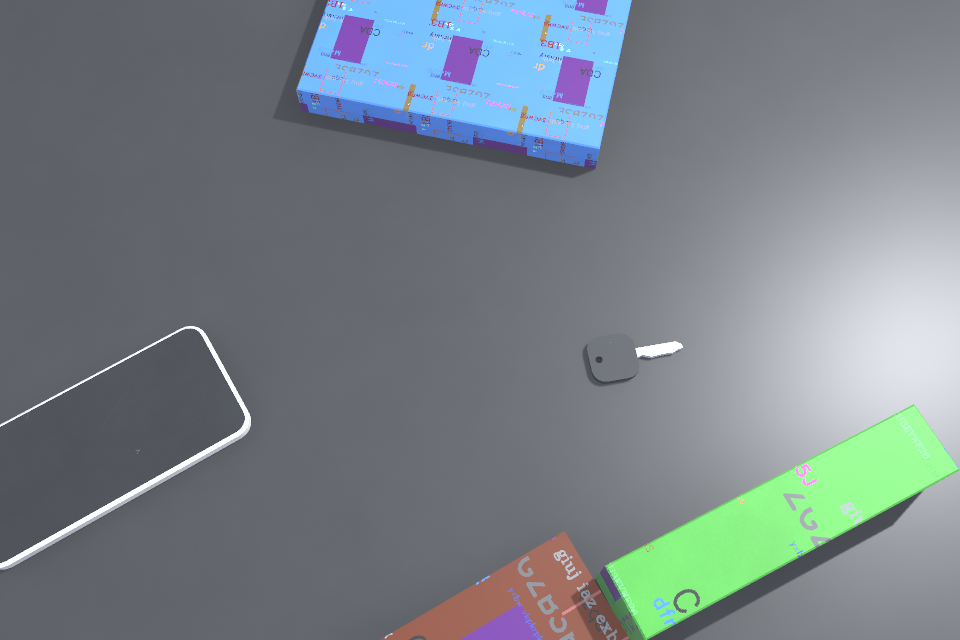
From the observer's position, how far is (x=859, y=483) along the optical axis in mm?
482

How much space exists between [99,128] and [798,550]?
462mm

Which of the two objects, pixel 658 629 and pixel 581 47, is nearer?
pixel 658 629

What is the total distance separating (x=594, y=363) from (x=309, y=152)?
8.41 inches

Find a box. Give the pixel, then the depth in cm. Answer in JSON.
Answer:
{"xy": [773, 524], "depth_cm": 47.4}

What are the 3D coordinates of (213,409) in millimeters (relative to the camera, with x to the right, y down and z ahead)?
(-141, 47, 532)

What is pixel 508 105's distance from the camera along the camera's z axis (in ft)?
1.925

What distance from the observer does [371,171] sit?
59.7 cm

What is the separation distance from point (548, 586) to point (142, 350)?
0.251 metres

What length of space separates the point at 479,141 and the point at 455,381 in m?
0.150

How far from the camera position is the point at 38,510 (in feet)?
1.679

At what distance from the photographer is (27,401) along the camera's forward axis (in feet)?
1.780

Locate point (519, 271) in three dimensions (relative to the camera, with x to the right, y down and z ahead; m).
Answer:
(0.023, -0.028, 0.572)

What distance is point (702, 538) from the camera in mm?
472

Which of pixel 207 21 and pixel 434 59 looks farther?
pixel 207 21

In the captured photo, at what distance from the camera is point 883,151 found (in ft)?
1.974

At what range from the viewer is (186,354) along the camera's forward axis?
0.544 m

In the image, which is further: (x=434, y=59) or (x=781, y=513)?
(x=434, y=59)
